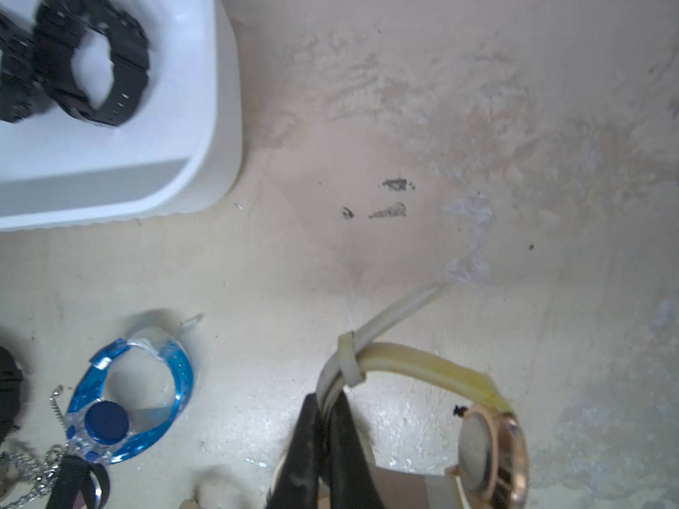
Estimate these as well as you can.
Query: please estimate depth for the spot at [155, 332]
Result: The range from the camera to the spot at [155, 332] is 7.7 inches.
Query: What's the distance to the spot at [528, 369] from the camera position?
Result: Measured from the camera, the spot at [528, 369] is 7.5 inches away.
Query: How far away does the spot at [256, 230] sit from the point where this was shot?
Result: As far as I can tell, the spot at [256, 230] is 8.1 inches from the camera.
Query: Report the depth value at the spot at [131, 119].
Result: The spot at [131, 119] lies at roughly 8.3 inches from the camera.
